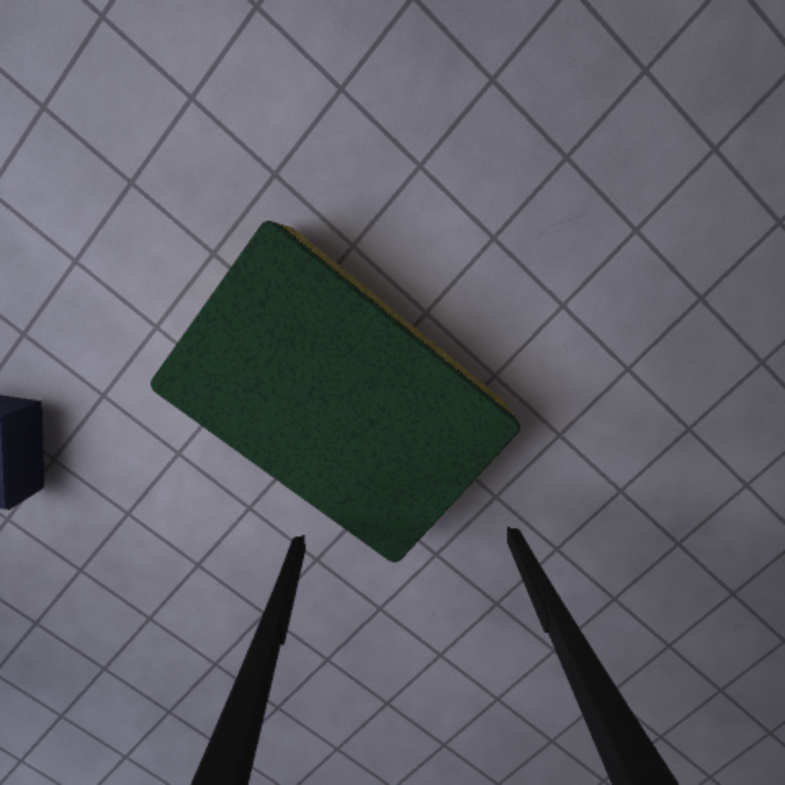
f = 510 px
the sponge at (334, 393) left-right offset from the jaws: left: 2 cm
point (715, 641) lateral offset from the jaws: right: 14 cm
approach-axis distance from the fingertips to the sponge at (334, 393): 2 cm
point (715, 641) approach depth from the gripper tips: 3 cm
